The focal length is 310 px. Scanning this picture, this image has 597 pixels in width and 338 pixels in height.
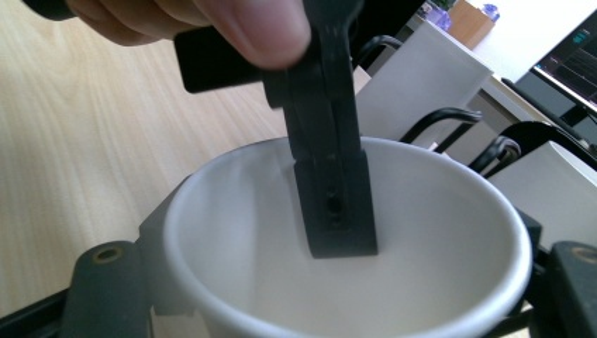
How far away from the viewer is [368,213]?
3.29 inches

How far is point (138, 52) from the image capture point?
276 millimetres

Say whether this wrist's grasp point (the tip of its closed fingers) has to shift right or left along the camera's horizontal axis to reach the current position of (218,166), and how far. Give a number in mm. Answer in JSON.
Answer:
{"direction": "left", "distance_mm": 32}

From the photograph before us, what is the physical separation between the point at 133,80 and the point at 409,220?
242 millimetres

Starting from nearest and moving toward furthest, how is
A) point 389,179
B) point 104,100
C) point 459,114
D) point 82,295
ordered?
point 82,295
point 389,179
point 459,114
point 104,100

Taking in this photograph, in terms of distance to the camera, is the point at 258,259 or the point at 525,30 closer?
the point at 258,259

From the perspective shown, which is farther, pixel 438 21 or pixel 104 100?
pixel 438 21

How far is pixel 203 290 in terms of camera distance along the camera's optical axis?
0.06m

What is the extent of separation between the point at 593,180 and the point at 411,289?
0.11m

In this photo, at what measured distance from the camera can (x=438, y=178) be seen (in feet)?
0.31

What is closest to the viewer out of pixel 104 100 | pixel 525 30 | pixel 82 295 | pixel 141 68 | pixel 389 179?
pixel 82 295

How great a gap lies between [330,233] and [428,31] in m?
0.15

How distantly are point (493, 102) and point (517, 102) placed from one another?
0.296ft

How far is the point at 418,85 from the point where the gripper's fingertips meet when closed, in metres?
0.11

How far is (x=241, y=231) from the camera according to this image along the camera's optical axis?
3.75 inches

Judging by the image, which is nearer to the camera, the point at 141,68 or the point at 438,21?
the point at 141,68

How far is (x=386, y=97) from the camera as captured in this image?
0.20 metres

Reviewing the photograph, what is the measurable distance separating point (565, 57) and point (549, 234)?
6.141 feet

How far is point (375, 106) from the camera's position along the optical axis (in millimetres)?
203

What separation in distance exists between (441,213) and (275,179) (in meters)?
0.06

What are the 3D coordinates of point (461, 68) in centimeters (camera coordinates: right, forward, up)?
(9.3, 17.3, 5.7)

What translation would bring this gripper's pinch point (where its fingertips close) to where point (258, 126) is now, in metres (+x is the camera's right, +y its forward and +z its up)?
(-0.047, 0.182, 0.047)

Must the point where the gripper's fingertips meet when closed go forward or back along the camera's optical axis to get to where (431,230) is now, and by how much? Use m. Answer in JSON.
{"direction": "back", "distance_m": 0.019}

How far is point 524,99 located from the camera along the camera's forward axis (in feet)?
4.80

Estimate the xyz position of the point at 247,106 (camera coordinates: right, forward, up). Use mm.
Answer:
(-51, 308, 63)

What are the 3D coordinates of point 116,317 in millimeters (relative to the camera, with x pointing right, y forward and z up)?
(-30, 49, -24)

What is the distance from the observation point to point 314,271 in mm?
108
